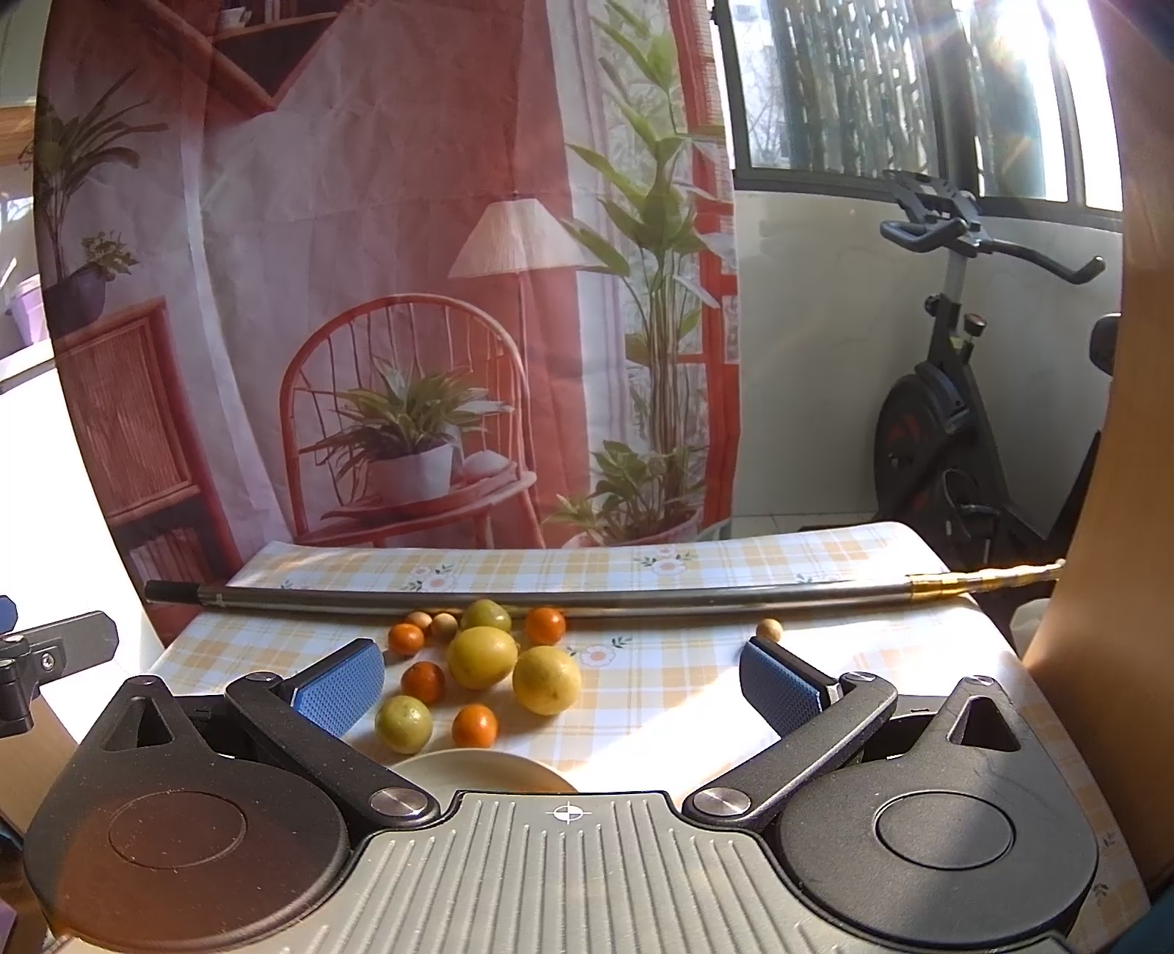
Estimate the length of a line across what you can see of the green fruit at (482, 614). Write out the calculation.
Physical size ≈ 4.3 cm
Edge pixels: (463, 613), (509, 616)
Size in pixels = √((509 - 463)² + (616 - 613)²) = 46 px
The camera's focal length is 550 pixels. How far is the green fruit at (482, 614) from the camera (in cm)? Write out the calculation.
Depth = focal length · physical size / size in pixels = 550 · 4.3 / 46 = 51.4 cm
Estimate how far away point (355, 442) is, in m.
0.803
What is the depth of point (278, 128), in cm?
55.7
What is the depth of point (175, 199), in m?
0.525
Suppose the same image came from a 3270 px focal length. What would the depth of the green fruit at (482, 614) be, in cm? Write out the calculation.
Depth = focal length · physical size / size in pixels = 3270 · 4.3 / 46 = 305.7 cm
